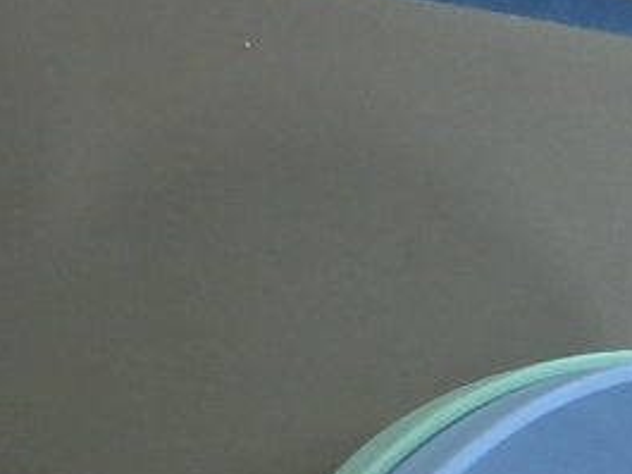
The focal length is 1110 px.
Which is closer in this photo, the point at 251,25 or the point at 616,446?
the point at 616,446

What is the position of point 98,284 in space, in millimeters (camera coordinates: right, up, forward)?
(-48, -11, 245)

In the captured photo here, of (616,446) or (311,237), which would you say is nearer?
(616,446)

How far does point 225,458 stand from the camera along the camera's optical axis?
0.25 m

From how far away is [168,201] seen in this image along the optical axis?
0.25m

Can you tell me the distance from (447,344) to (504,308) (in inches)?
0.66

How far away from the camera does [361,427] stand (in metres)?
0.26

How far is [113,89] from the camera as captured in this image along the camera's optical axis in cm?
24.7

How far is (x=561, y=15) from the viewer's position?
27.2 cm

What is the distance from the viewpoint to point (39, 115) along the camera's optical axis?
0.24 m

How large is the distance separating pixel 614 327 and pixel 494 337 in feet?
0.10

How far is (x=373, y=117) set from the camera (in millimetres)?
261

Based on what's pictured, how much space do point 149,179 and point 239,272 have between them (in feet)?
0.10

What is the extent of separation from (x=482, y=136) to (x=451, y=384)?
0.196ft

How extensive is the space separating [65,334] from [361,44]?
0.10 meters

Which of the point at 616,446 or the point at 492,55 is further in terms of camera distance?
the point at 492,55

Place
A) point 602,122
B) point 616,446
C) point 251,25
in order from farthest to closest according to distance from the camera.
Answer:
point 602,122 > point 251,25 > point 616,446

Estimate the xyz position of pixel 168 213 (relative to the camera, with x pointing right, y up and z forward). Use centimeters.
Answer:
(-3.3, 0.5, 24.9)

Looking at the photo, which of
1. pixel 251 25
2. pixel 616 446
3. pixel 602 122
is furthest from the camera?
pixel 602 122

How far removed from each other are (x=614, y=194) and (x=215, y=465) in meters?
0.12

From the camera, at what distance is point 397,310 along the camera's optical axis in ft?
0.86

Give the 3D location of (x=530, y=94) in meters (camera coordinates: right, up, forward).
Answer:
(0.051, 0.034, 0.270)

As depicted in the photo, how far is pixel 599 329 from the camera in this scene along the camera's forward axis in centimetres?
27.4
